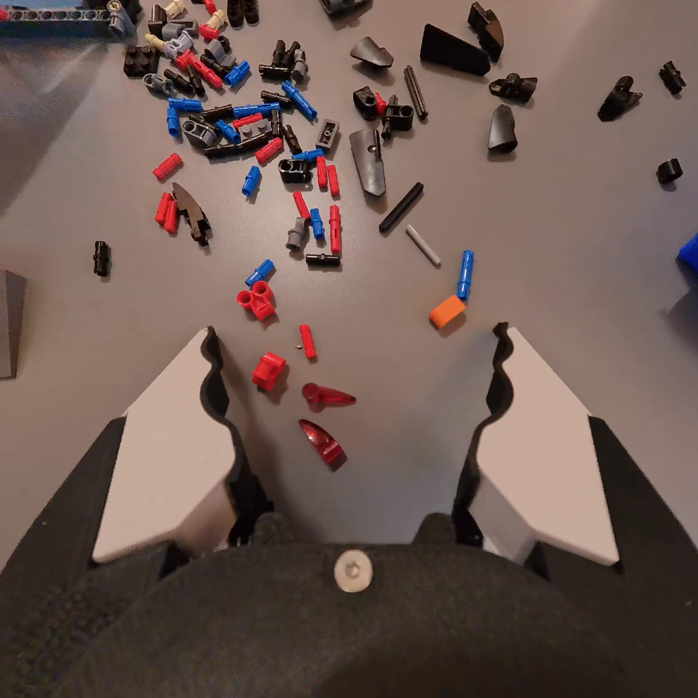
Input: The red connector at (269, 370) and pixel (679, 457): distance? Measure in centimetres.
Output: about 17.6 cm
Input: At what distance from the camera does the grey wedge at (5, 323) appear? Measure in centimetres.
Output: about 14.9 cm
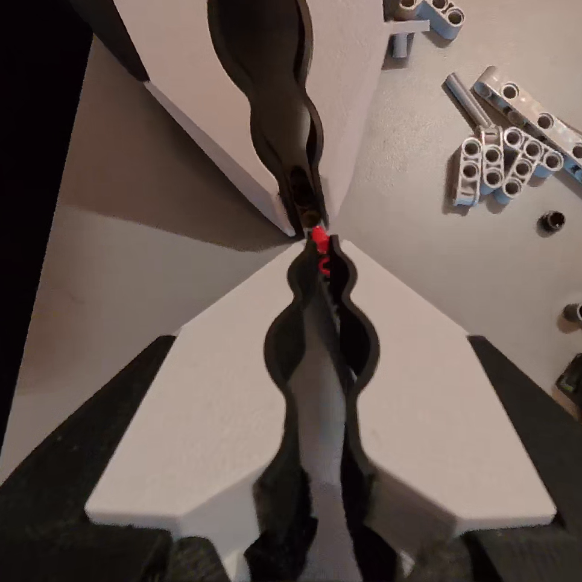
Input: The long light grey beam at (578, 155) and pixel (265, 269): distance? Measure in centimetres.
Output: about 12.9 cm
Input: At what distance from the camera does pixel (530, 322) appear? Measure in centimetres.
Output: about 16.6 cm
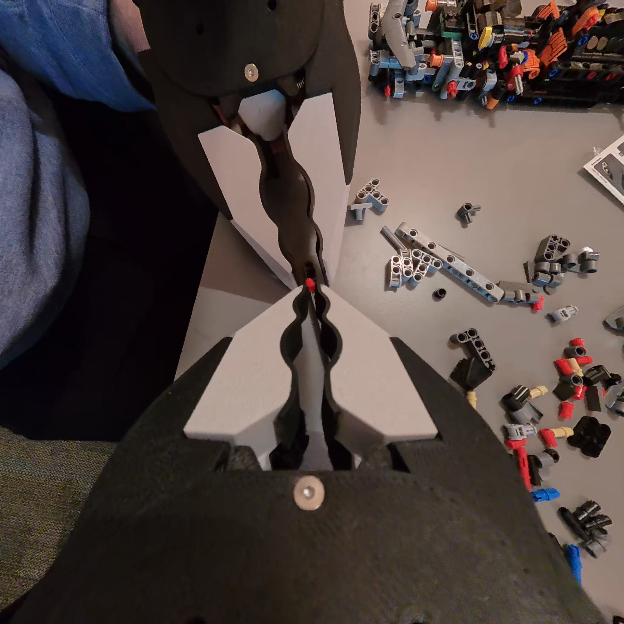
Input: The partly built multicoloured model at (506, 50) and the instruction booklet at (607, 172): distance? Measure in centimetres.
Output: about 12.8 cm
Input: At what distance from the camera does the long light grey beam at (456, 266) appear? Measure in centimetres.
Output: about 18.5 cm
